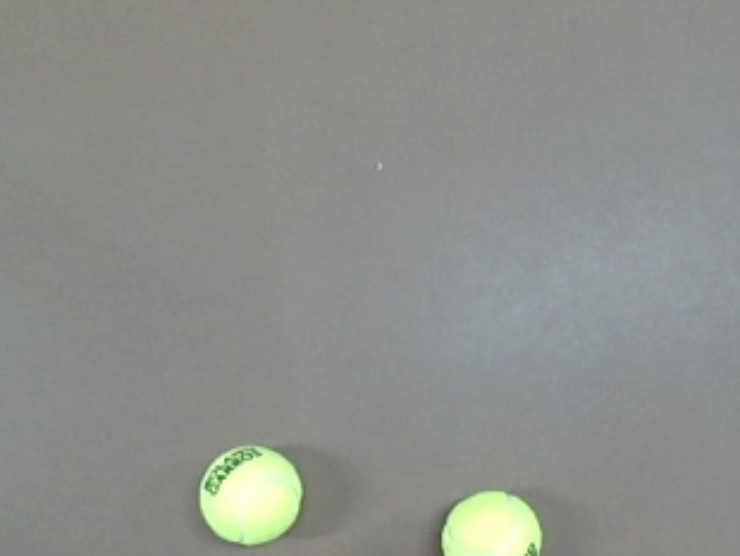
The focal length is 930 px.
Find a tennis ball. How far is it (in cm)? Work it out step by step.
Location: (254, 490)
Edges: (201, 496), (301, 496)
Size in pixels = 301 − 201 = 100 px
Real size ≈ 6.6 cm
Distance from the camera = focal length × real size / size in pixels = 930 × 6.6 / 100 = 61.4 cm
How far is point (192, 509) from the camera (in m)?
0.67
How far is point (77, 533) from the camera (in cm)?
66.7
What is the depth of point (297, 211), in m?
0.67
